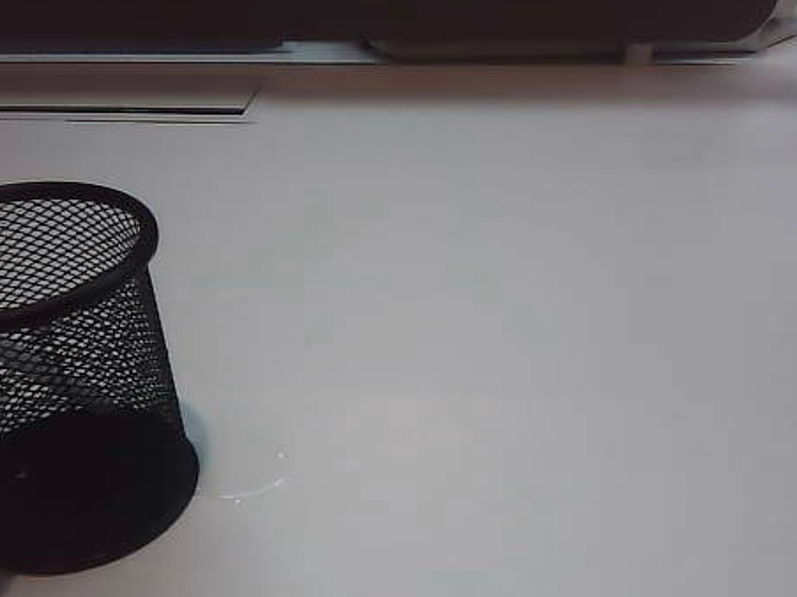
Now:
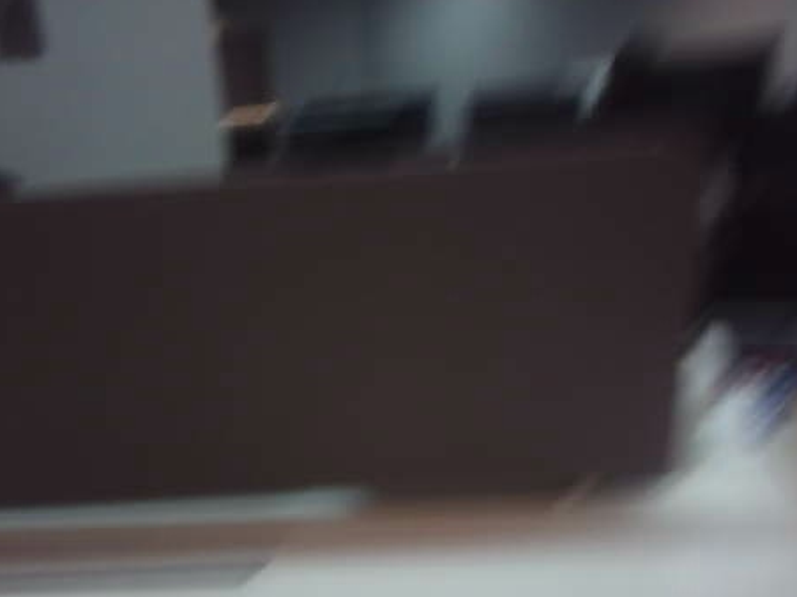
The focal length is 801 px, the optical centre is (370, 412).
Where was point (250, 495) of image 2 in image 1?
[217, 62]
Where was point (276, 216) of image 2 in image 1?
out of view
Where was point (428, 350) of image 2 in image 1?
out of view
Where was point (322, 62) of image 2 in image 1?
out of view
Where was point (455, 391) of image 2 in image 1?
out of view
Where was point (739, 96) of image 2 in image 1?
out of view
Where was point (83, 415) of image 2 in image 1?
out of view
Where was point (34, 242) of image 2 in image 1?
out of view
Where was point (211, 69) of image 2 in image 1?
out of view
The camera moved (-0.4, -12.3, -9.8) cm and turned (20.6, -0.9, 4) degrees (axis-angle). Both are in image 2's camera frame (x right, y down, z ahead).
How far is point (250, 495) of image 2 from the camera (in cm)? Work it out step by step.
Match in image 1: (217, 62)
Lens distortion: small
Corrected for the turn = (217, 62) rotated by (-20.6, 0.9, -4) degrees = (229, 380)
Shift in y = 380 - 495 = -115 px
Pixels from centre = 380 - 412 = -32 px
Depth = (focal length * move down - pixels from centre * move ahead) / shift = (801 * (-12.3) - (-32) * (-9.8)) / (-115) = (-9852.3 - 313.6) / (-115) = -10165.9 / (-115) = 88.4 cm
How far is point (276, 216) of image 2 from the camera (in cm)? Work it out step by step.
Match in image 1: out of view, so can't triangulate
Depth by eye ~ 78.1 cm
